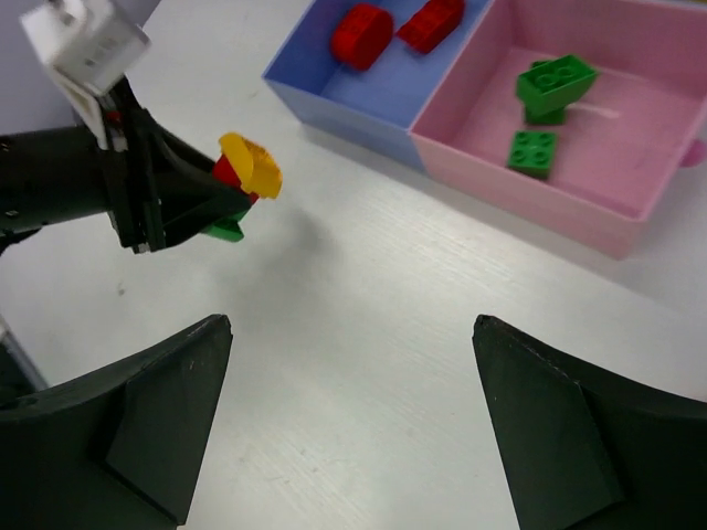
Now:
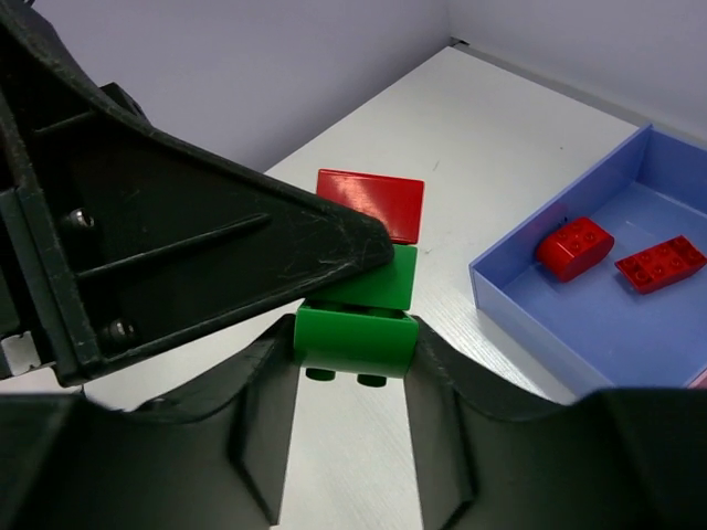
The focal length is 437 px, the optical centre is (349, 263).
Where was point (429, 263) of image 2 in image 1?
[257, 103]
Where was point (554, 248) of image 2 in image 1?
[340, 41]
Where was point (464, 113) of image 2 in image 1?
out of view
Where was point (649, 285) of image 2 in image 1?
[423, 40]
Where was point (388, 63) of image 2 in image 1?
out of view
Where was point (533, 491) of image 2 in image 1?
on the gripper
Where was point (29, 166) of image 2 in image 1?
moved
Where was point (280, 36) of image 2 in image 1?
out of view
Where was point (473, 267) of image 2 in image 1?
[266, 77]
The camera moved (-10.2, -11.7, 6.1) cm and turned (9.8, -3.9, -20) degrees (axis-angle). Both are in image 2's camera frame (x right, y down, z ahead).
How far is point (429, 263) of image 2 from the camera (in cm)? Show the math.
Same point in image 1: (257, 103)
Lens distortion: small
With the camera's turn undone = (257, 103) rotated by (-9.8, 3.9, 20) degrees = (335, 168)
Shift in y = 168 − 263 = -95 px
Pixels from centre = 168 − 263 = -95 px
Depth = (focal length × move down − pixels from centre × move ahead) ÷ shift = (437 × (-11.7) − (-95) × 6.1) ÷ (-95) = (-5112.9 − (-579.5)) ÷ (-95) = -4533.4 ÷ (-95) = 47.7 cm
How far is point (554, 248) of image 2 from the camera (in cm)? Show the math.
Same point in image 1: (340, 41)
Lens distortion: small
With the camera's turn undone = (340, 41) rotated by (-9.8, 3.9, 20) degrees = (428, 140)
Shift in x = 428 − 554 = -126 px
Pixels from centre = 428 − 349 = 79 px
Depth = (focal length × move right − pixels from centre × move ahead) ÷ shift = (437 × (-10.2) − 79 × 6.1) ÷ (-126) = (-4457.4 − 481.9) ÷ (-126) = -4939.3 ÷ (-126) = 39.2 cm
